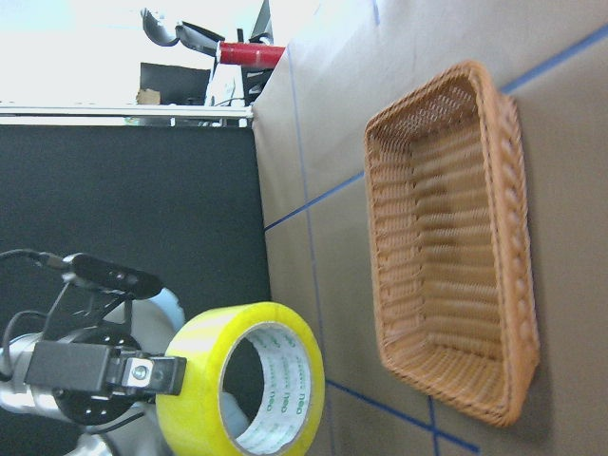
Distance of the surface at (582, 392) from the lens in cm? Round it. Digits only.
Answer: 40
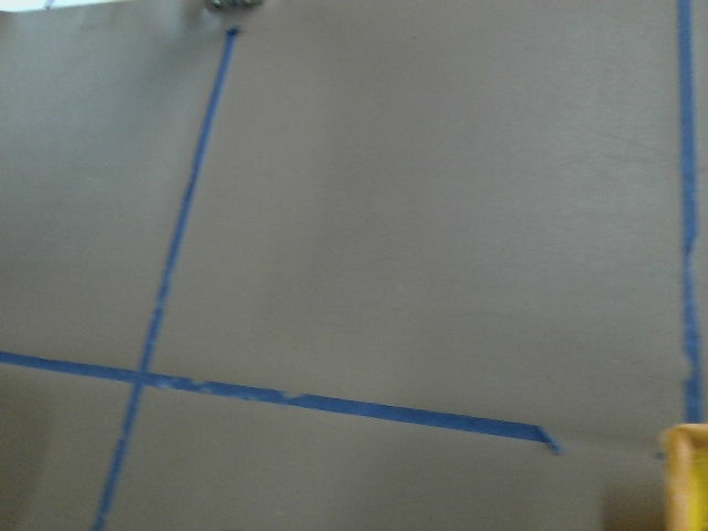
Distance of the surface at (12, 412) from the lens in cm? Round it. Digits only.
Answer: 43
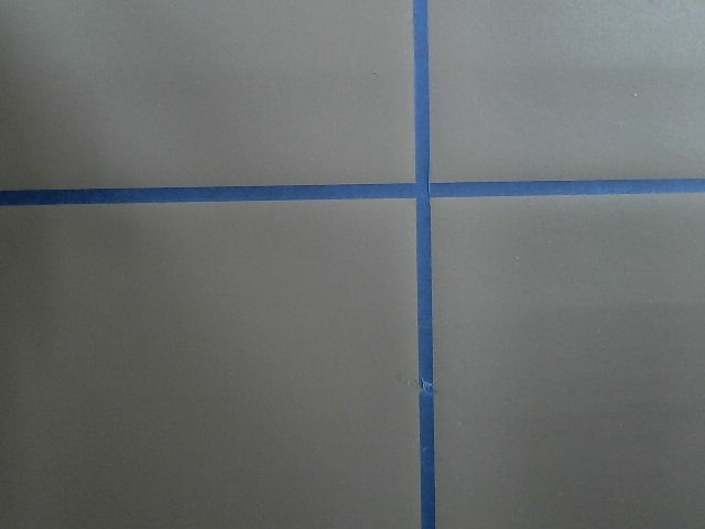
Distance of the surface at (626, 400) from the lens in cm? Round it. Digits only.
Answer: 36
